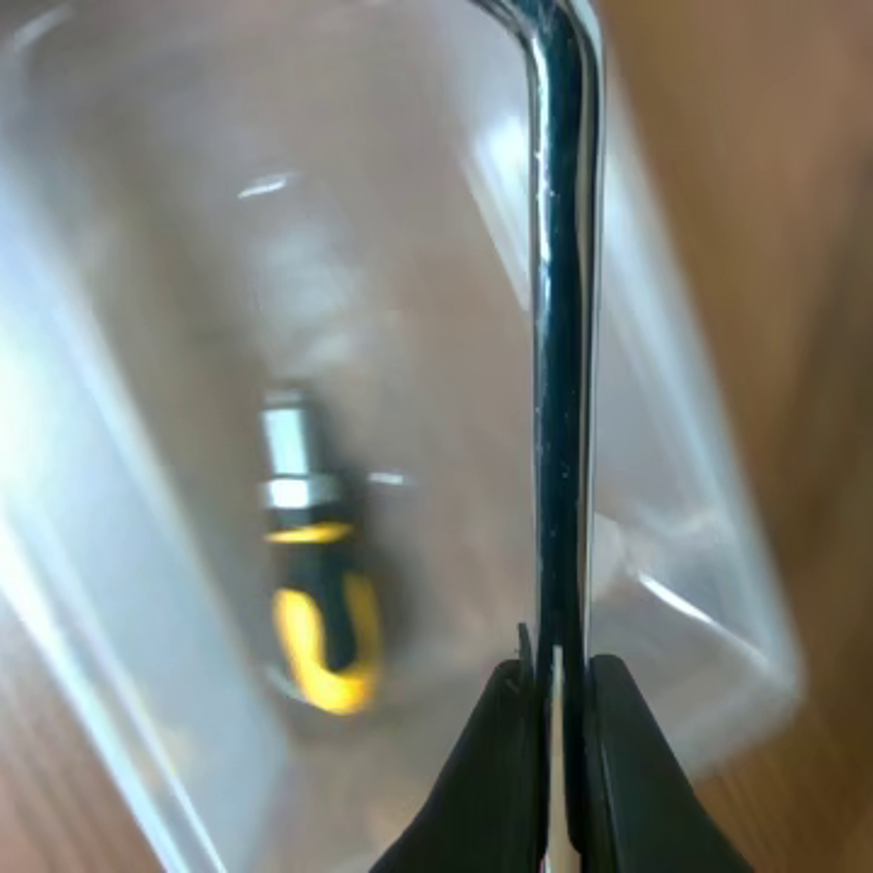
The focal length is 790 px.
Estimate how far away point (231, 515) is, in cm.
29.3
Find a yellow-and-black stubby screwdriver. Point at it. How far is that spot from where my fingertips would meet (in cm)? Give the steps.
Where the fingertips would meet: at (548, 722), depth ≈ 9.5 cm
Yellow-and-black stubby screwdriver: at (323, 597), depth ≈ 28.3 cm
Ahead = object depth - fingertip depth = 28.3 - 9.5 = 18.8 cm
Right of the fingertips ≈ -8.1 cm
Down from the fingertips ≈ 2.4 cm
Distance = √(ahead² + right² + down²) = √(18.8² + (-8.1)² + 2.4²) = 20.6 cm
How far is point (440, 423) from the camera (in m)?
0.307
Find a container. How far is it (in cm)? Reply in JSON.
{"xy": [178, 195], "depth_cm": 28.0}
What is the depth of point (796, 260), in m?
0.334
